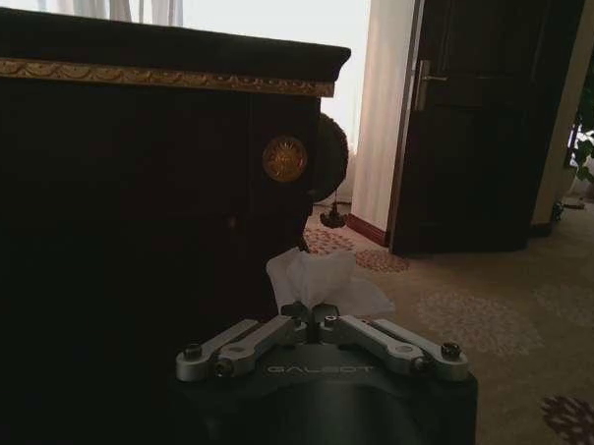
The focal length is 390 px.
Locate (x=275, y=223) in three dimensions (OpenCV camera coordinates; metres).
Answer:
(-0.022, 0.001, 0.402)

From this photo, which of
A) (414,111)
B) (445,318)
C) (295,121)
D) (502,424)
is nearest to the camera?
(295,121)

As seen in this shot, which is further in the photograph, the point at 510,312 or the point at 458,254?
the point at 458,254

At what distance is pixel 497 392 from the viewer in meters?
1.098

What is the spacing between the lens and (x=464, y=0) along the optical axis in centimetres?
176.3

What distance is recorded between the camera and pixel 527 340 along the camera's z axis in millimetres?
1367

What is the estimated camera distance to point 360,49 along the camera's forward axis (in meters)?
2.733

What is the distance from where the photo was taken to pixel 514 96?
1.960 metres

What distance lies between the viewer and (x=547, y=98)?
2.009 metres

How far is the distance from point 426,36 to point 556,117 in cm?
88.2

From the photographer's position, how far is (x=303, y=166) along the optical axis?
37.2 centimetres

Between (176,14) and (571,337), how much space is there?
8.314ft

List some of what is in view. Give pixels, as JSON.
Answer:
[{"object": "white crumpled paper", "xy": [325, 280]}]

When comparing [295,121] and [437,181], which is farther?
[437,181]

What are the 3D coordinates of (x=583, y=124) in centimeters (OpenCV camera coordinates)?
(183.0, -62.9, 247.0)

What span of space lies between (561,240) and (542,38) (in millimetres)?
1308

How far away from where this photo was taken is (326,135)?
1.225m

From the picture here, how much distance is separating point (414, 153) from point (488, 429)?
1307mm
